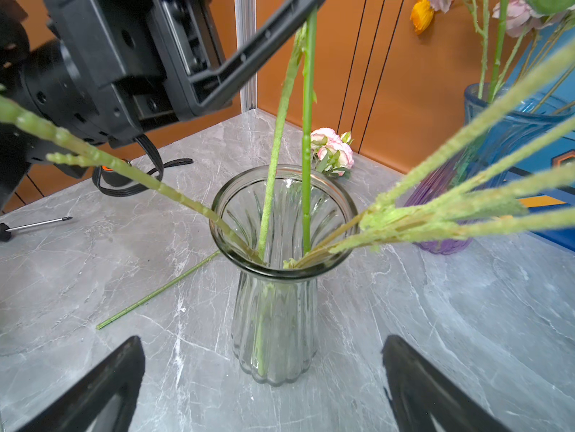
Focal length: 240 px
depth reading for the point at column 314, row 160 = 574 mm
estimated depth of the point at column 155, row 309 = 323 mm
farther target (the point at column 531, row 303, the point at column 117, row 291) = the point at column 531, row 303
real distance the point at column 203, row 266 to the point at column 117, row 291 = 126 mm
